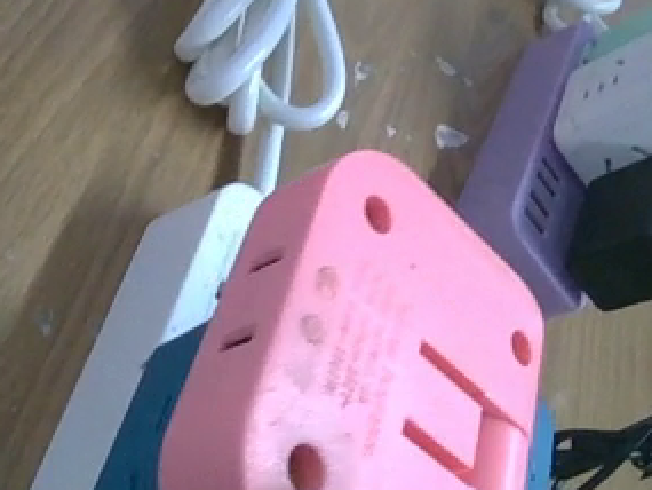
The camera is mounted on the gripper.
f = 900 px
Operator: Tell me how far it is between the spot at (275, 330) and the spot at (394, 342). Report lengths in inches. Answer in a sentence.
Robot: As the crow flies, the spot at (275, 330) to the spot at (394, 342) is 0.8 inches.
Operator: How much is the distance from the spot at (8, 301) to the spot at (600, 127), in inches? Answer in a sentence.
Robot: The distance separating the spot at (8, 301) and the spot at (600, 127) is roughly 8.8 inches.
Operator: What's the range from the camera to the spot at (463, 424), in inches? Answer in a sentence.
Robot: From the lens, the spot at (463, 424) is about 5.1 inches away.
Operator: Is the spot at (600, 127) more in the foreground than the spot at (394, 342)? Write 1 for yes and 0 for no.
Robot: 0
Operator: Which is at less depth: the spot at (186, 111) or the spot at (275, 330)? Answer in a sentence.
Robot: Of the spot at (186, 111) and the spot at (275, 330), the shallower in depth is the spot at (275, 330).
